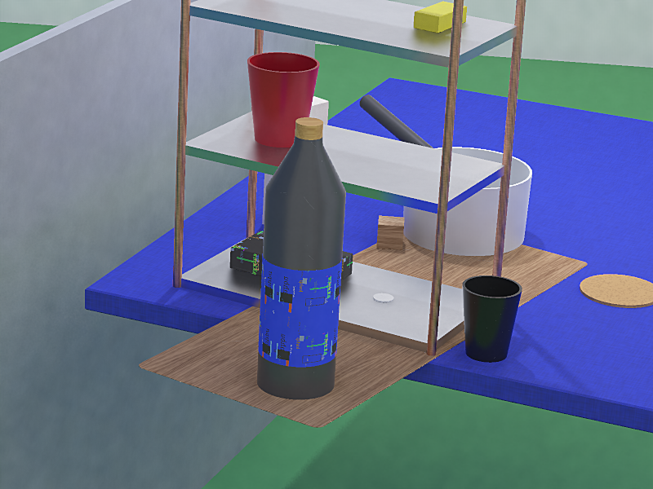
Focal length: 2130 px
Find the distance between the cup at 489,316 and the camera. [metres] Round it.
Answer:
~2.5 meters
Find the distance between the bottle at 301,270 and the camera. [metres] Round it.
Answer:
~2.3 meters
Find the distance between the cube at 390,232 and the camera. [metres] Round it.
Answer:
~2.8 meters
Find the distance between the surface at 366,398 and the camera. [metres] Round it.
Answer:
~2.4 meters
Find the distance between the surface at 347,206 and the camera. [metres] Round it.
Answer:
~3.0 meters
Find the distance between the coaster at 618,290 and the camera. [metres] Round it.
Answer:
~2.7 meters
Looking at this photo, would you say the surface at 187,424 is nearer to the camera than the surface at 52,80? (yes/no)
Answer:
no
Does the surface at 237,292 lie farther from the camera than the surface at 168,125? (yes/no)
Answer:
no
